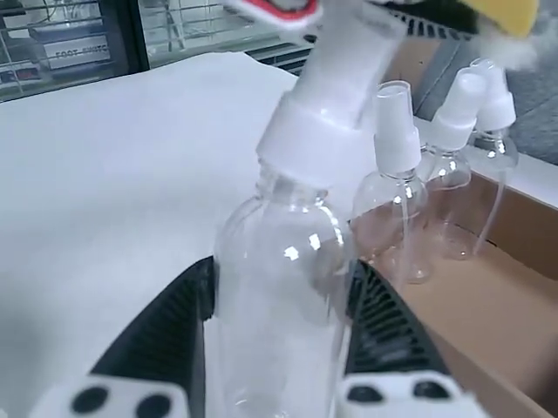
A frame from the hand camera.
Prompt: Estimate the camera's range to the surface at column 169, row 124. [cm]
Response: Approximately 49.7 centimetres.

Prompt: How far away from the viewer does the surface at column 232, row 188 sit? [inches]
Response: Maybe 15.7 inches.

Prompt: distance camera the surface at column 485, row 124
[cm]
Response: Estimated at 25.8 centimetres.

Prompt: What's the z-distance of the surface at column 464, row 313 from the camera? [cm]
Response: Estimated at 27.9 centimetres.

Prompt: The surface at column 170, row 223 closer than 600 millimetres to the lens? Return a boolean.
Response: true

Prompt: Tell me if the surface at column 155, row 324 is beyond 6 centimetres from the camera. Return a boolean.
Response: true

